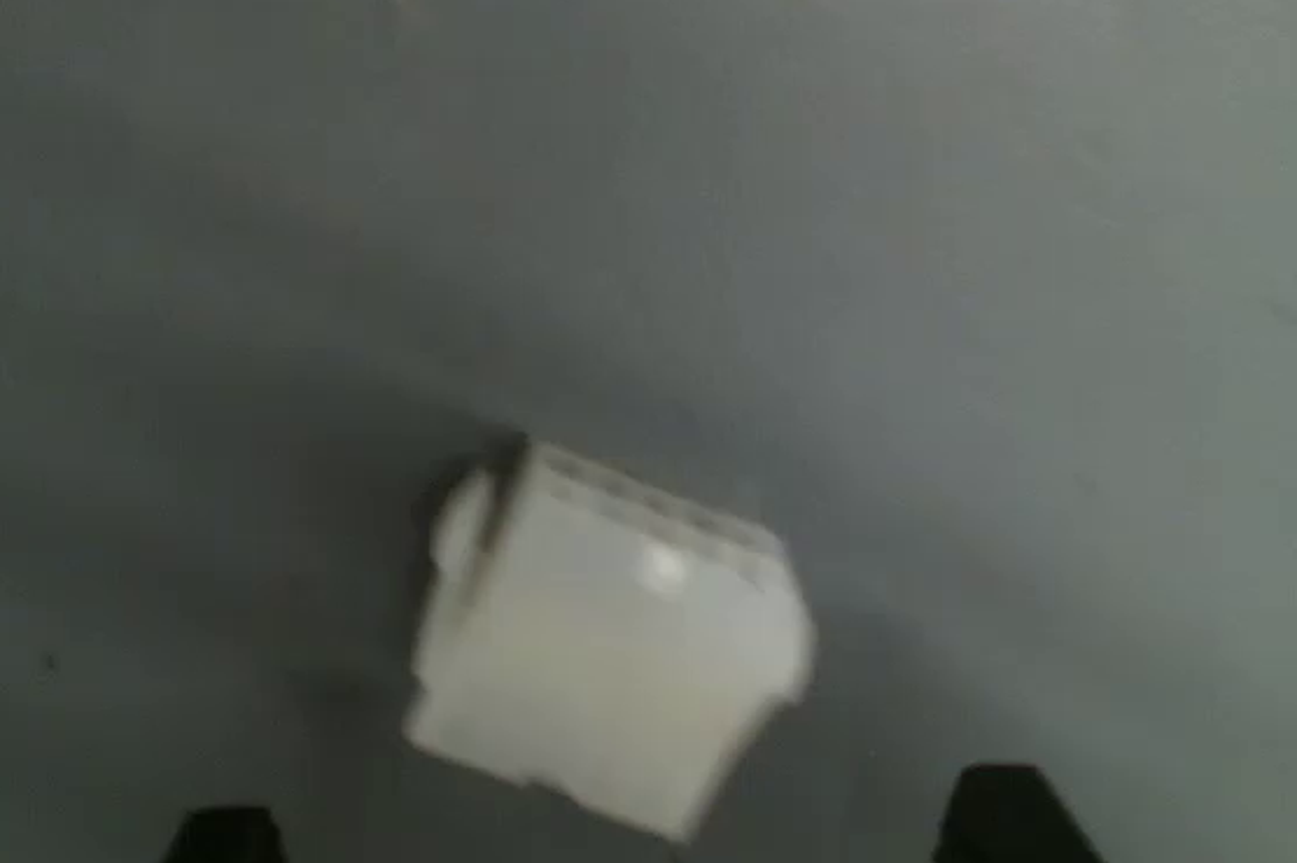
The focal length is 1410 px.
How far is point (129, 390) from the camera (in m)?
0.116
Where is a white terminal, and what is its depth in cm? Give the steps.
Position in the image: (610, 665)
Endpoints: (553, 789), (660, 491)
Size in the image = √((660 − 553)² + (789 − 491)²) = 317 px
Physical size ≈ 2.7 cm
Depth = focal length × physical size ÷ size in the image = 1410 × 2.7 ÷ 317 = 12.0 cm
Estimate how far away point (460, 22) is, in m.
0.105
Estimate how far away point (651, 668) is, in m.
0.115
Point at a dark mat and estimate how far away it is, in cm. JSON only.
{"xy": [738, 141], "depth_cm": 10.9}
